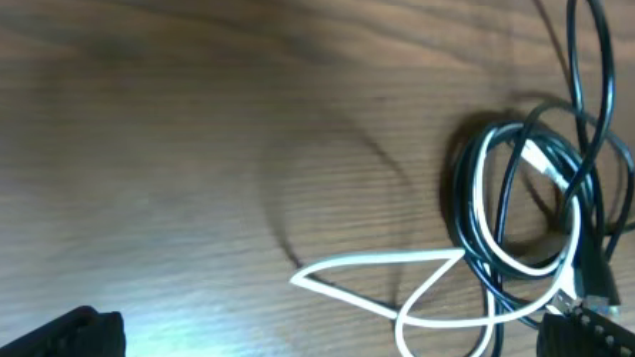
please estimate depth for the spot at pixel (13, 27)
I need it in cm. 17.0 centimetres
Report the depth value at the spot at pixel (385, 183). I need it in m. 0.225 metres
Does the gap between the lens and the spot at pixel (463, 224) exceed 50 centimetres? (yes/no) No
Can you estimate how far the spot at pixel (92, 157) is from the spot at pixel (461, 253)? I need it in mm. 175 millimetres
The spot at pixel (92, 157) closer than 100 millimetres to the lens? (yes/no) No
